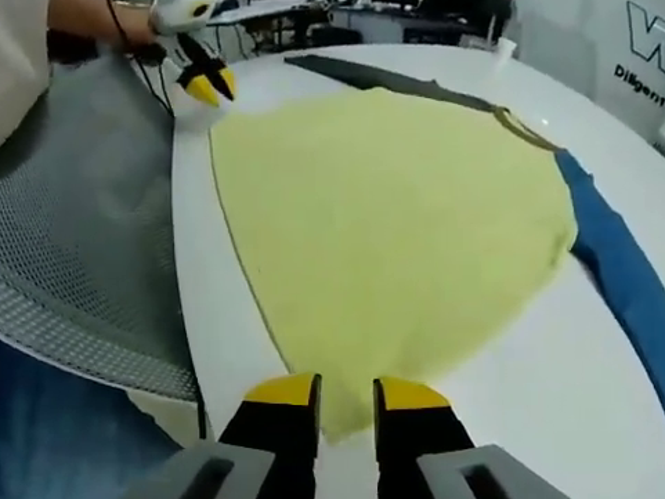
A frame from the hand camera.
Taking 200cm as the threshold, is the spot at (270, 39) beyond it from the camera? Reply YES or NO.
YES

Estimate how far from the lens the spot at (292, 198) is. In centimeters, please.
~24cm

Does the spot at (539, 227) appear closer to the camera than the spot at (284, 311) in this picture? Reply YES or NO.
NO

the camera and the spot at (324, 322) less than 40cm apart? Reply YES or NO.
YES

